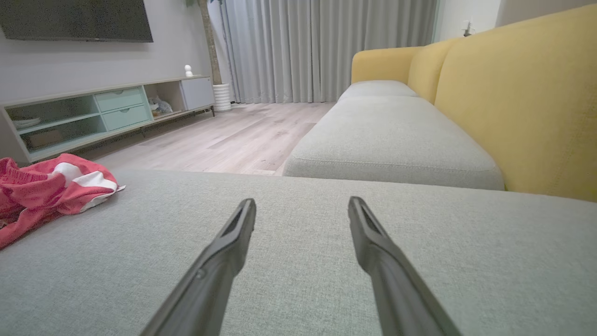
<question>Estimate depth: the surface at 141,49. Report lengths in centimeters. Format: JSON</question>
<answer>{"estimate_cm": 237}</answer>
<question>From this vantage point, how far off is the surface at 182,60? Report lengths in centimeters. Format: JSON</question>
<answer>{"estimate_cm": 289}</answer>
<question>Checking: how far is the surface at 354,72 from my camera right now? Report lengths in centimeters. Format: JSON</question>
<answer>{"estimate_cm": 279}</answer>
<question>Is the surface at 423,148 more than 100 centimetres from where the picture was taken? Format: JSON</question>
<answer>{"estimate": false}</answer>
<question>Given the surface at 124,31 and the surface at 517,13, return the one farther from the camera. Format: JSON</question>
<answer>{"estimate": "surface at 124,31"}</answer>
